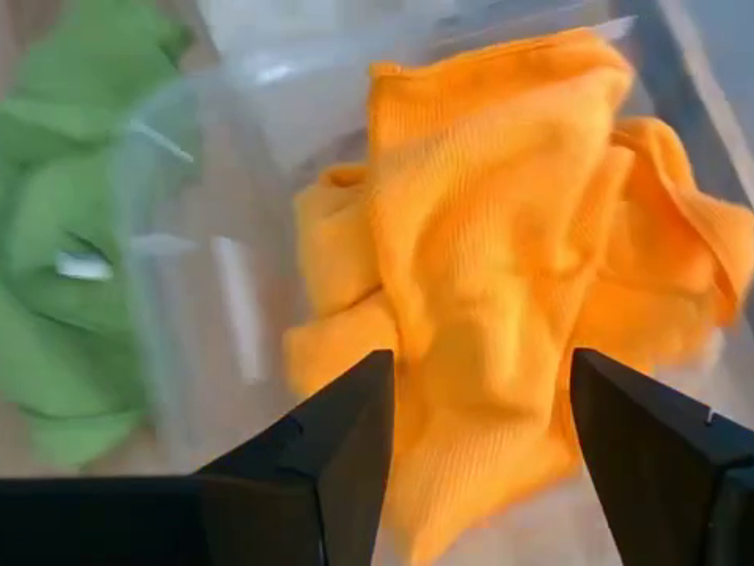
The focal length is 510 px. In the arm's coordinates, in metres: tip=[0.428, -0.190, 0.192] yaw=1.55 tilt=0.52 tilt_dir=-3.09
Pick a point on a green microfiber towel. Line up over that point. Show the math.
Green microfiber towel: at (21, 191)
Spot straight below the gripper: (478, 370)
Error right in the image: about -0.250 m
Error up in the image: about 0.095 m
Image right, in the arm's axes = (cos(yaw), sin(yaw)) = (cos(1.55), sin(1.55)) = (0.021, 1.000)
Image up, in the arm's axes = (-sin(yaw), cos(yaw)) = (-1.000, 0.021)
Move = error right * image right + error up * image up = -0.250 * (0.021, 1.000) + 0.095 * (-1.000, 0.021) = (-0.100, -0.248) m
New position = tip + move = (0.428, -0.190) + (-0.100, -0.248) = (0.328, -0.438) m
Distance to move = sqrt((-0.100)^2 + (-0.248)^2) = 0.267 m
Lined up to begin with (within 0.02 m)? 0.267 >= 0.02, so no
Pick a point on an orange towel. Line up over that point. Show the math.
Orange towel: at (520, 241)
Spot straight below the gripper: (478, 370)
Error right in the image: about 0.016 m
Error up in the image: about 0.045 m
Image right, in the arm's axes = (cos(yaw), sin(yaw)) = (cos(1.55), sin(1.55)) = (0.021, 1.000)
Image up, in the arm's axes = (-sin(yaw), cos(yaw)) = (-1.000, 0.021)
Move = error right * image right + error up * image up = 0.016 * (0.021, 1.000) + 0.045 * (-1.000, 0.021) = (-0.045, 0.017) m
New position = tip + move = (0.428, -0.190) + (-0.045, 0.017) = (0.383, -0.173) m
Distance to move = sqrt((-0.045)^2 + 0.017^2) = 0.048 m
Lined up to begin with (within 0.02 m)? 0.048 >= 0.02, so no
